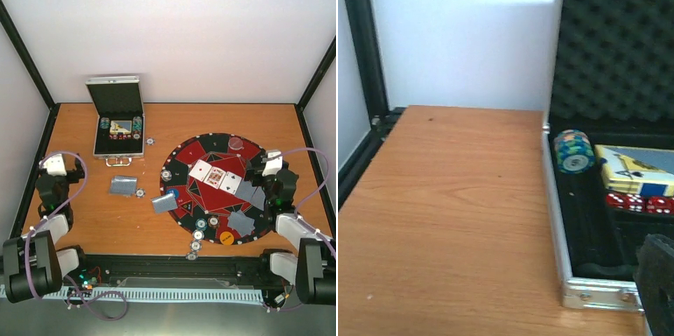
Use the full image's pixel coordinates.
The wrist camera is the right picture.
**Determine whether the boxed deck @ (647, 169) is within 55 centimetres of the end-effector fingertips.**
Yep.

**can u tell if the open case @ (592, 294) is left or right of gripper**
Right.

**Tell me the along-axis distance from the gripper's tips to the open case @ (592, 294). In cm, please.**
10 centimetres.

